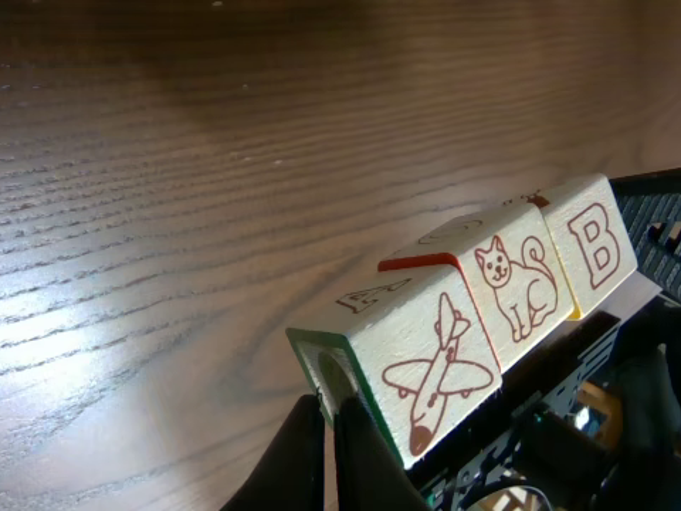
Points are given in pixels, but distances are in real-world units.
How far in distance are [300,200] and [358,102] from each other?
0.158ft

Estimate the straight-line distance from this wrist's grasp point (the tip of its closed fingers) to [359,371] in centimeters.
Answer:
2.0

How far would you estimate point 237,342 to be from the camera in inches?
7.93

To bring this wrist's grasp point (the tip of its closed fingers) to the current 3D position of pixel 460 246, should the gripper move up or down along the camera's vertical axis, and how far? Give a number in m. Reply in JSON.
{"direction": "up", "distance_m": 0.036}

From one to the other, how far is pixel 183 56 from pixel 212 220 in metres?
0.06

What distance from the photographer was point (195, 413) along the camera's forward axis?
0.658 feet

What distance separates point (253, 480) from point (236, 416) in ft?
0.55

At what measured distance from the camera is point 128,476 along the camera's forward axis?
7.47 inches

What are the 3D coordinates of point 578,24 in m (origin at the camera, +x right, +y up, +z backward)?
(0.146, 0.142, -0.284)

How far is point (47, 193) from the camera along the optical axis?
5.23 inches

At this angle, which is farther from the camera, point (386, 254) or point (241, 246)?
point (386, 254)

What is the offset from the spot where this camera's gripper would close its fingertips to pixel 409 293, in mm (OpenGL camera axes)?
(16, 27, 7)

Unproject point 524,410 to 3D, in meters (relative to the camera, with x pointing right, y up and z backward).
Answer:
(0.157, -0.133, -0.397)

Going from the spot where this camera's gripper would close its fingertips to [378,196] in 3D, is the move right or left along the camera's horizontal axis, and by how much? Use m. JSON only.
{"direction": "right", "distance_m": 0.021}

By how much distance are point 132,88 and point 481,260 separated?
0.11 metres

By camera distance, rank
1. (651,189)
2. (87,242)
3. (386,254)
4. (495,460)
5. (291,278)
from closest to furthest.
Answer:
(651,189) → (87,242) → (291,278) → (386,254) → (495,460)

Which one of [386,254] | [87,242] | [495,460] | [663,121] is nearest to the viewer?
[87,242]

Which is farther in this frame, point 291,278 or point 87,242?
point 291,278

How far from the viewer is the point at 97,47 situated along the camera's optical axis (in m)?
0.13

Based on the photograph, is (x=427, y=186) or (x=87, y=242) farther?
(x=427, y=186)

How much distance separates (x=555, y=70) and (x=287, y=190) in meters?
0.20

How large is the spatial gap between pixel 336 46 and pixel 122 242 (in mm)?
108

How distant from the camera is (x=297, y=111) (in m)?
0.18

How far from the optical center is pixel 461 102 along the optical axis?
9.42 inches

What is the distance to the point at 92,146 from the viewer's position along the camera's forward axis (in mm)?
136

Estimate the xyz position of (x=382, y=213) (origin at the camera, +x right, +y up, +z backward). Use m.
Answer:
(0.021, 0.021, -0.231)

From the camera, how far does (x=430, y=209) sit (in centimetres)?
25.6
